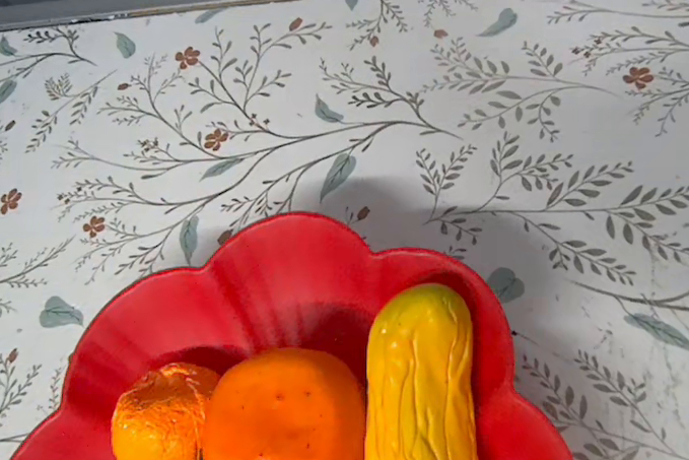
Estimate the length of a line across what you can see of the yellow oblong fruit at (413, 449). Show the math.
Physical span ≈ 4.5 cm
Edge pixels: (365, 449), (477, 449)
Apparent span = 477 - 365 = 112 px
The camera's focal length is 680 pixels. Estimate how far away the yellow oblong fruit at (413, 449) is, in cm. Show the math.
Depth = focal length · physical span / apparent span = 680 · 4.5 / 112 = 27.3 cm
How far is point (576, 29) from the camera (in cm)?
40.9
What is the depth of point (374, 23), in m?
0.449
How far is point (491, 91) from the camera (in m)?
0.404
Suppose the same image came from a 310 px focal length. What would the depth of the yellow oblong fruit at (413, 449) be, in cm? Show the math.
Depth = focal length · physical span / apparent span = 310 · 4.5 / 112 = 12.5 cm
